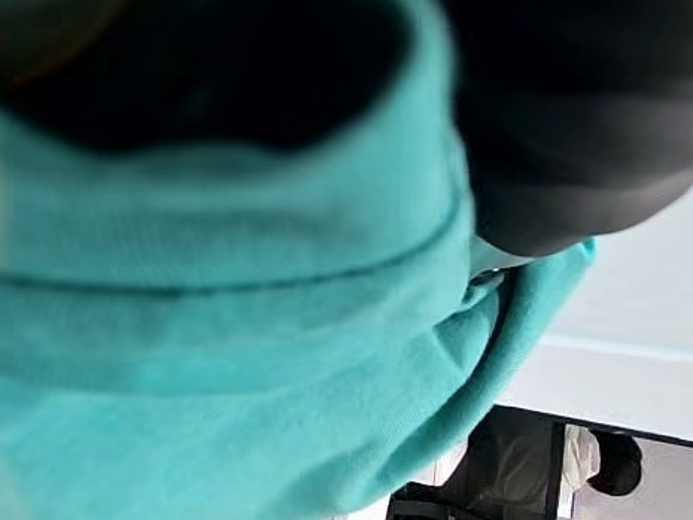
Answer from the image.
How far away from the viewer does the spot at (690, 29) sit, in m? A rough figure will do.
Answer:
0.07 m
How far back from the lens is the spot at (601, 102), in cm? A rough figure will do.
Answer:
9 cm
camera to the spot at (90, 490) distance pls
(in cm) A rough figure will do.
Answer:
11 cm
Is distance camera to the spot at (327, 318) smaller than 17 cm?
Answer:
yep
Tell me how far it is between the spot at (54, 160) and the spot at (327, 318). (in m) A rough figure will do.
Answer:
0.05 m
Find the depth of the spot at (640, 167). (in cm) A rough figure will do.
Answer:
9 cm
